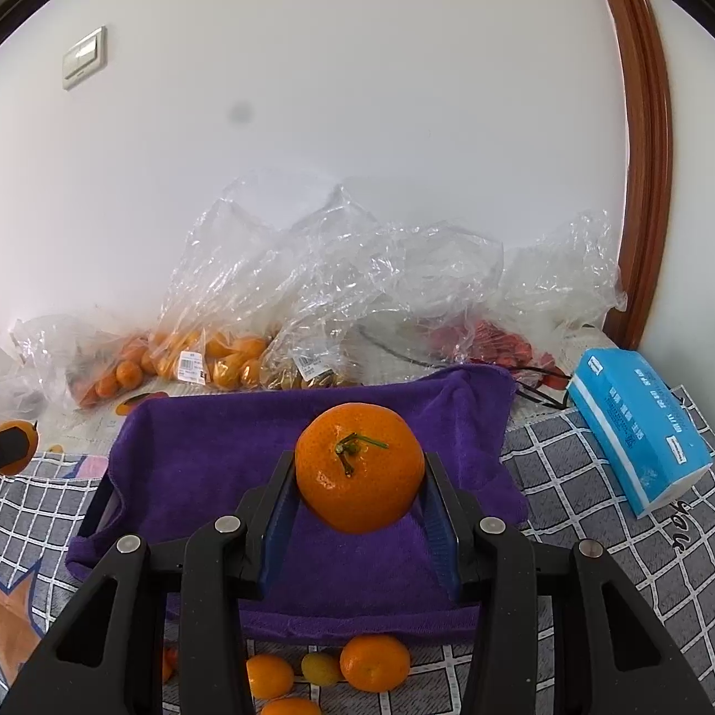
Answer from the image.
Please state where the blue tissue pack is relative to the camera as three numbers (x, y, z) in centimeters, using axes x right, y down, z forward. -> (21.8, 6.5, 19.2)
